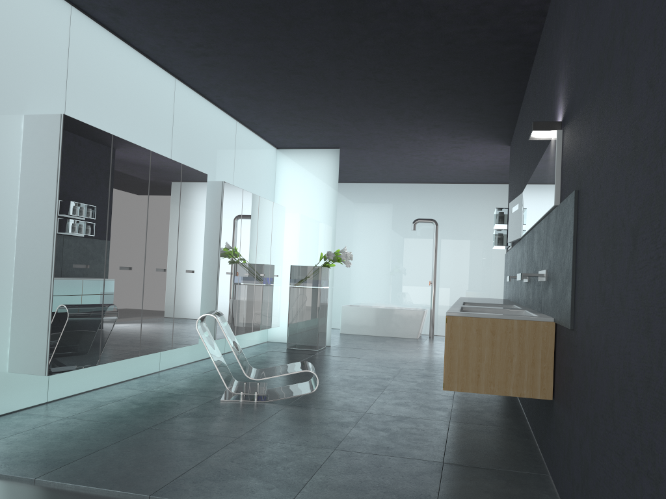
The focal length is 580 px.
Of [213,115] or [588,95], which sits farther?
[213,115]

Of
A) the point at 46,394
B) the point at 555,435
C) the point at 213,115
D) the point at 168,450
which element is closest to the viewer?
the point at 555,435

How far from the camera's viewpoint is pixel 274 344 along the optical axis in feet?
35.4

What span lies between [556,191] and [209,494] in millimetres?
2998

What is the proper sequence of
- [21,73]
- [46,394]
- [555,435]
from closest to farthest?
[555,435] < [21,73] < [46,394]

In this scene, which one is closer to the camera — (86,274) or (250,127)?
(86,274)

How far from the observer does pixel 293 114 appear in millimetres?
8896

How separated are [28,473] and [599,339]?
3355 mm

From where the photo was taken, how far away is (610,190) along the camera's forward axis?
8.31 feet

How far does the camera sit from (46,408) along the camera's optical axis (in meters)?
5.18

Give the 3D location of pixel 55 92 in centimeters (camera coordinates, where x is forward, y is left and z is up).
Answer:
(533, 256, 157)

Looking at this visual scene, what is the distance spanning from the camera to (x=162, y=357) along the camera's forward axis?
7389mm

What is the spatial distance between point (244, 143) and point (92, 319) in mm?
5106

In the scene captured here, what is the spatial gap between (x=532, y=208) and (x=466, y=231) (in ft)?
28.8

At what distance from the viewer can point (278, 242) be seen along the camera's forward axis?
10.4 m

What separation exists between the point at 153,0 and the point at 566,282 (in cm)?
441

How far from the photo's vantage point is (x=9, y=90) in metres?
4.81

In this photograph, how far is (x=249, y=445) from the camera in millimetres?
4340

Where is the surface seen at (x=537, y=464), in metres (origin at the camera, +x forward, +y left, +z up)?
(4.19, -1.49, -1.48)

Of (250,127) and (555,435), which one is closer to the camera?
(555,435)

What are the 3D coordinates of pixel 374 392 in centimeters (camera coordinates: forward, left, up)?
(660, -47, -150)

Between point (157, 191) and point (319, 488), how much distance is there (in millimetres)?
4035

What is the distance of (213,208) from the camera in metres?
8.06
